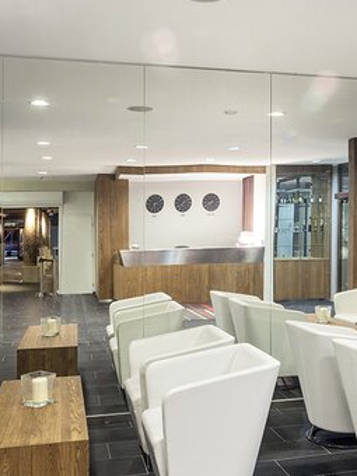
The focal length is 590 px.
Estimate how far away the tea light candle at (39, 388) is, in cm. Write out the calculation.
Opposite edges: (39, 375), (41, 405)
Physical size ~ 16.3 cm
Size in pixels = sqrt((41 - 39)**2 + (405 - 375)**2) = 30 px
Distance = focal length * physical size / size in pixels = 590 * 16.3 / 30 = 320.6 cm
